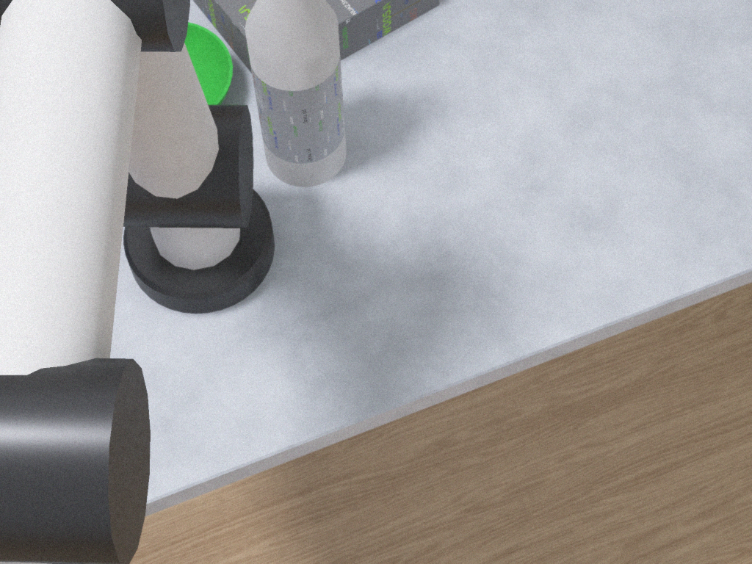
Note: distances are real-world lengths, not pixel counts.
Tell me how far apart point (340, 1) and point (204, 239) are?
0.294m

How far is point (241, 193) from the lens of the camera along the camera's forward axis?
42.26 inches

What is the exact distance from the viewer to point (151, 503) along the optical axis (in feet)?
3.673

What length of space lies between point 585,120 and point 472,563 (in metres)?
0.846

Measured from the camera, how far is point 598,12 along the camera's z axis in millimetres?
1345

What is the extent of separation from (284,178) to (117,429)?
0.641m

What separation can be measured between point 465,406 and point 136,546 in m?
1.379

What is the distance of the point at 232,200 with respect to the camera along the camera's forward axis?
1.060 metres

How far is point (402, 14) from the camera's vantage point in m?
1.324

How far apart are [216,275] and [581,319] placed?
32.0 cm

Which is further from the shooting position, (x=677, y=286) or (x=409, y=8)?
(x=409, y=8)

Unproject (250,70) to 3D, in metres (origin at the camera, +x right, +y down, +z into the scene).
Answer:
(-0.122, -0.205, 1.314)

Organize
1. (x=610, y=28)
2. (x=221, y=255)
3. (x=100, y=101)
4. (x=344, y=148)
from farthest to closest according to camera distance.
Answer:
(x=610, y=28) > (x=344, y=148) > (x=221, y=255) > (x=100, y=101)

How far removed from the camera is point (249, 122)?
3.660 ft

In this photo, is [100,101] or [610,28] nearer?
[100,101]

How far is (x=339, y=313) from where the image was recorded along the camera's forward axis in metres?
1.193

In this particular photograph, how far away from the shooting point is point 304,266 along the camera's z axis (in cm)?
121.6

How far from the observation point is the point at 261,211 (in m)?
1.203

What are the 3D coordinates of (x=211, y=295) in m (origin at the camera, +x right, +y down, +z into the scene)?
(-0.142, 0.012, 1.168)

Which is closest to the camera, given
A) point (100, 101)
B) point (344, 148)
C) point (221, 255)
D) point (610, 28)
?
point (100, 101)

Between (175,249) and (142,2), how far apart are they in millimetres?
443

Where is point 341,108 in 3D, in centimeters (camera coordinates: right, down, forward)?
(-3.0, -15.3, 119.5)

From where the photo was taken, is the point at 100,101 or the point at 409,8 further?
the point at 409,8
